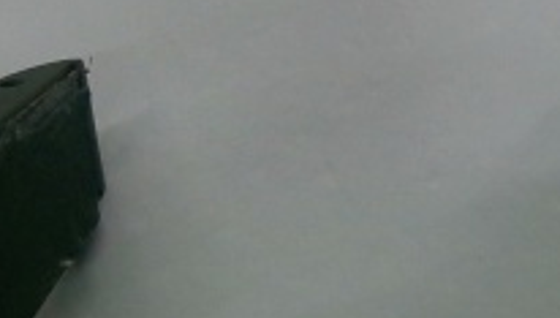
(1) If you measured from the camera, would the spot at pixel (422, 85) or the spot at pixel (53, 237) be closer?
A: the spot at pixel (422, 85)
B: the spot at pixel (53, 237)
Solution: B
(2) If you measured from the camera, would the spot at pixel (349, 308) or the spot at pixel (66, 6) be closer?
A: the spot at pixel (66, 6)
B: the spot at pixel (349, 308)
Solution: B
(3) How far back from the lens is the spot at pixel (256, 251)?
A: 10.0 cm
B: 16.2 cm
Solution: A
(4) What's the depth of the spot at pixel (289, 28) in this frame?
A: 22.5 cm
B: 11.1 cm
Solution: B
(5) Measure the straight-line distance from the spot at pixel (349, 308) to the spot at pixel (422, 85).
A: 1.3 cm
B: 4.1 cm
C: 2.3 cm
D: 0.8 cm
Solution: B
